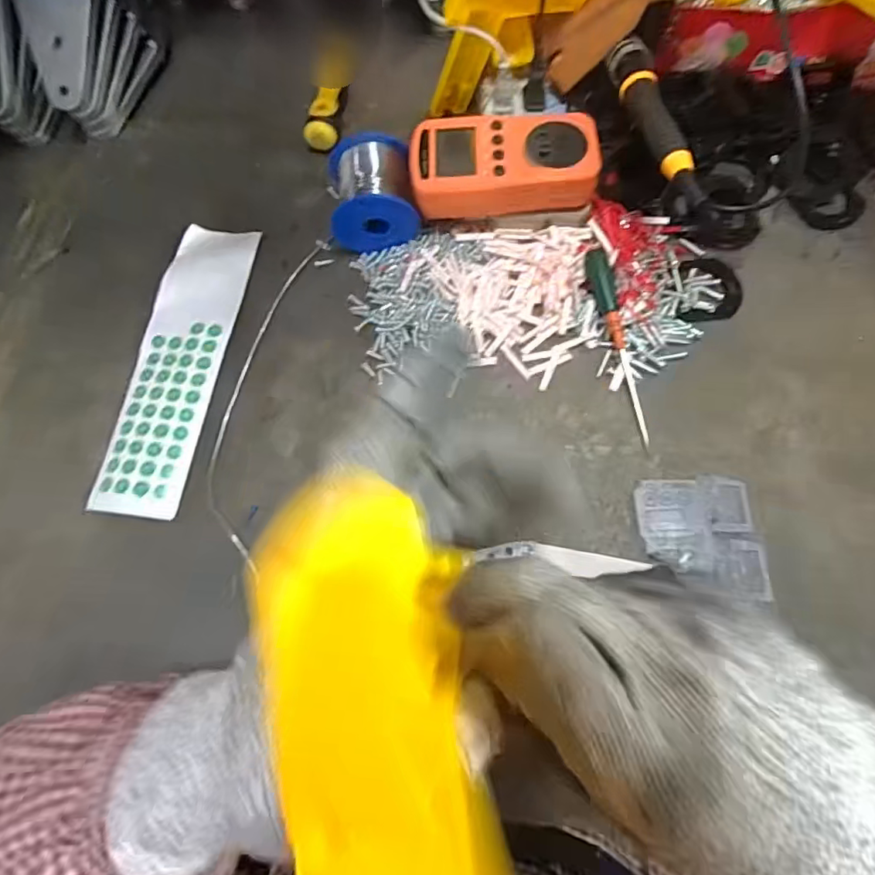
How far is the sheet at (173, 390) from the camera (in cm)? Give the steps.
Edges: (223, 231), (128, 517)
Real span ≈ 21.7 cm
Span in the image = √((223 - 128)² + (517 - 231)²) = 301 px
Focal length ≈ 530 px
Depth = focal length · real span / span in the image = 530 · 21.7 / 301 = 38.2 cm
